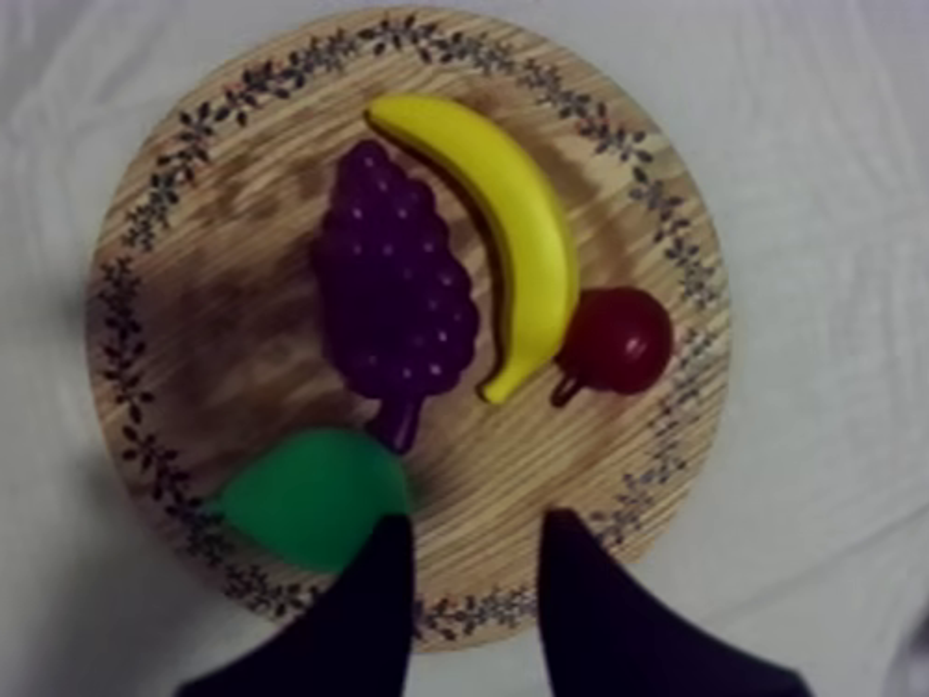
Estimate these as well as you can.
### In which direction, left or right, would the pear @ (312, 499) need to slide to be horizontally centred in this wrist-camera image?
right

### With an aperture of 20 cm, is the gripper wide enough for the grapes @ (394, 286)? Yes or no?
yes

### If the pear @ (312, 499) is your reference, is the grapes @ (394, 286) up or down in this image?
up

